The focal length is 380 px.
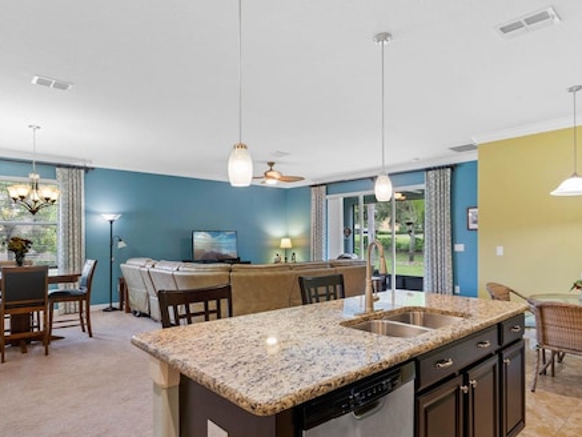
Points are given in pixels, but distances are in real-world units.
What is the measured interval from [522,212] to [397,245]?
3.41 m

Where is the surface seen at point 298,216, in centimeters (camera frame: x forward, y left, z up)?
(974, -22, 3)

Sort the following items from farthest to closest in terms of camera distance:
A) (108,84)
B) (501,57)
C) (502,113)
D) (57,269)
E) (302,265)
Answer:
(57,269), (302,265), (502,113), (108,84), (501,57)

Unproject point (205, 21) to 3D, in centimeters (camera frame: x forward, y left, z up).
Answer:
(257, 56, 128)

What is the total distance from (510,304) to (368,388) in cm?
165

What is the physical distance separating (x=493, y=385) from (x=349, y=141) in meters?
4.31

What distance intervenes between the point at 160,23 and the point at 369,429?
2677 mm

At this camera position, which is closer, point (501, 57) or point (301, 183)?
point (501, 57)

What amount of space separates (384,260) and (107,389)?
2.68m

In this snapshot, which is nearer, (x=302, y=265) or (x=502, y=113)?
(x=502, y=113)

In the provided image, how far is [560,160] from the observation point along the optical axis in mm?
4508

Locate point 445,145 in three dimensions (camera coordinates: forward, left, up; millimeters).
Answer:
(5918, -2441, 1126)

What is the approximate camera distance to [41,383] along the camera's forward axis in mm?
3394

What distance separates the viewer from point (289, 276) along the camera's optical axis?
5.09 metres

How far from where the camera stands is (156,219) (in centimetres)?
790

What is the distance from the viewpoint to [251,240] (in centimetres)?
939

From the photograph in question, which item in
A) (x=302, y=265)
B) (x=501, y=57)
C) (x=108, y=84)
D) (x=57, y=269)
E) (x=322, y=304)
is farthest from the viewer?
(x=57, y=269)

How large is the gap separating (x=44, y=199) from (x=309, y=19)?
4.77 m

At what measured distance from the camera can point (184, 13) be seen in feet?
8.15

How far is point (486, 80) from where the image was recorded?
3460mm

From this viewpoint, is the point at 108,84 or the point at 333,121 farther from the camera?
the point at 333,121

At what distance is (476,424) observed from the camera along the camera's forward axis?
1796 millimetres

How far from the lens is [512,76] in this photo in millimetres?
3372
